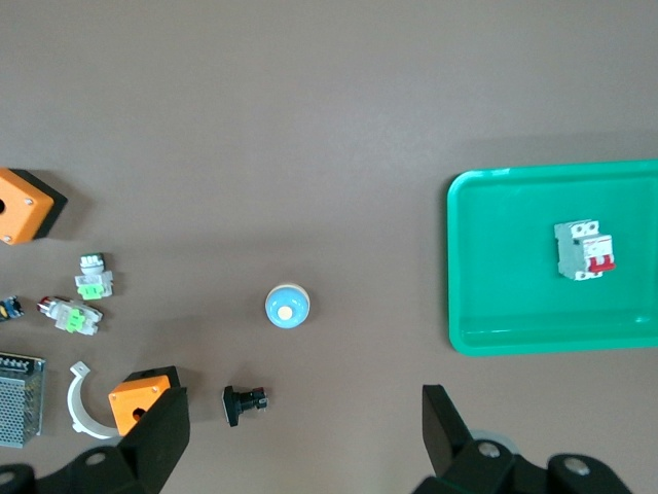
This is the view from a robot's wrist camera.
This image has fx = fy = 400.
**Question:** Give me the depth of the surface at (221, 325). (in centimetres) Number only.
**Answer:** 59.1

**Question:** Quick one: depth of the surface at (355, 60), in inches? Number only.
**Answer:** 20.8

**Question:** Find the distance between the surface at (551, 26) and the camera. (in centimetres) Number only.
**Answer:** 52.1

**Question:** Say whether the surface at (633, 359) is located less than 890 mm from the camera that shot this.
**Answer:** Yes

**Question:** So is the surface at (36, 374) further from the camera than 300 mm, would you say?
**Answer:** Yes

